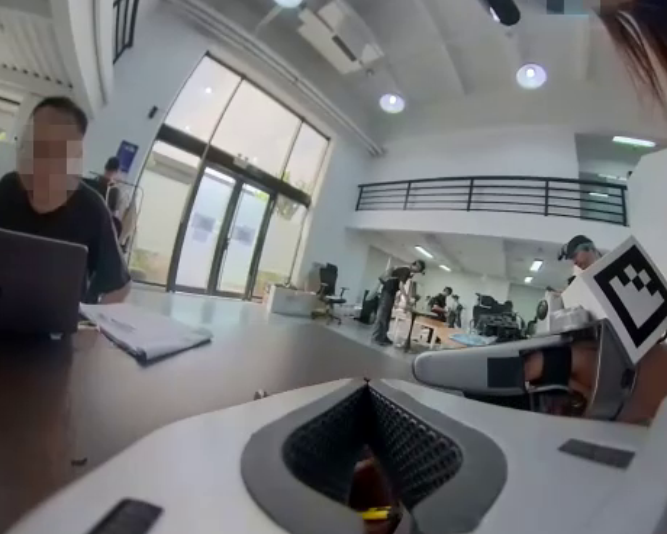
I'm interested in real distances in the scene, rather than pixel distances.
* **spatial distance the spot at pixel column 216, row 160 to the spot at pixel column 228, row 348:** 3.99 m
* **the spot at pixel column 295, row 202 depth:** 4.65 m
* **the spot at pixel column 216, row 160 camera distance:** 3.44 m
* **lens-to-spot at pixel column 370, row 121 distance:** 5.07 m
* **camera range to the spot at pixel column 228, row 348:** 0.49 m
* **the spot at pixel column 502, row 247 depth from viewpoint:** 3.48 m
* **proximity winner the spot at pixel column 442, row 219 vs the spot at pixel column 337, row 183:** the spot at pixel column 442, row 219
